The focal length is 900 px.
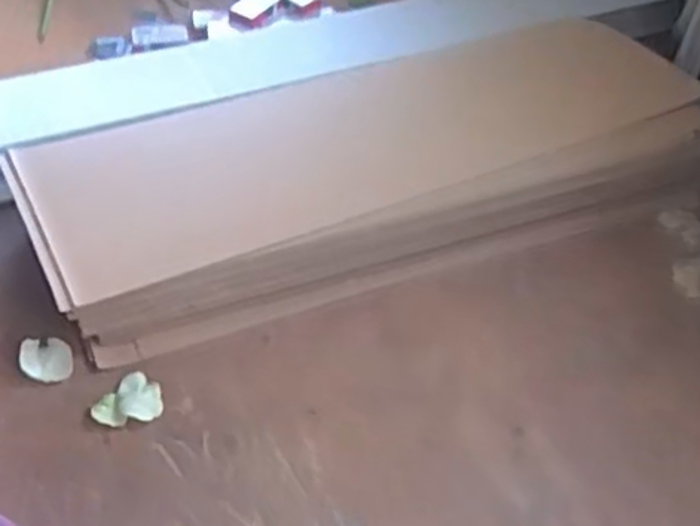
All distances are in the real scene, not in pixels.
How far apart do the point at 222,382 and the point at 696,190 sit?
1.745 ft

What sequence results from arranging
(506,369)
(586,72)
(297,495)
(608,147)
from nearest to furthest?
(297,495), (506,369), (608,147), (586,72)

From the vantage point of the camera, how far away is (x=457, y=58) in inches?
39.09

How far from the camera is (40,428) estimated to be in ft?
2.284

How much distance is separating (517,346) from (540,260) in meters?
0.103

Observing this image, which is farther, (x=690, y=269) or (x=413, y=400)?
(x=690, y=269)

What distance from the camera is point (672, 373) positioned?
81.7 centimetres

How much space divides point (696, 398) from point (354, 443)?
11.86 inches

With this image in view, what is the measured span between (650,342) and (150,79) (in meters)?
0.570

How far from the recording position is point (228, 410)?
0.727m

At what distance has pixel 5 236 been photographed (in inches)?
31.75

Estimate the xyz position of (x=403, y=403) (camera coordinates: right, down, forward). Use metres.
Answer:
(0.042, 0.114, 0.741)

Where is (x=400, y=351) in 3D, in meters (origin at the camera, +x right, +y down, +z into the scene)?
(0.042, 0.075, 0.772)

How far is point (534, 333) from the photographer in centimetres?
80.7

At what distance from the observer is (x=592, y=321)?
0.834 meters

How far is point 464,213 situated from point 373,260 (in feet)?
0.320

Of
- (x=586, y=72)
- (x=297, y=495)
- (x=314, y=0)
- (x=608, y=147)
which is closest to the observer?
(x=297, y=495)

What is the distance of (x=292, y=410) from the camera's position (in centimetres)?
73.2

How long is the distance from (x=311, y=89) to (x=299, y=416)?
387 millimetres

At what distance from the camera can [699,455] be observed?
756 mm

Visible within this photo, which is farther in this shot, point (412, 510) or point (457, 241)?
point (457, 241)

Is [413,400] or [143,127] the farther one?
[143,127]

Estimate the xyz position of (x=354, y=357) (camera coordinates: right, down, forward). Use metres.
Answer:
(0.003, 0.080, 0.764)
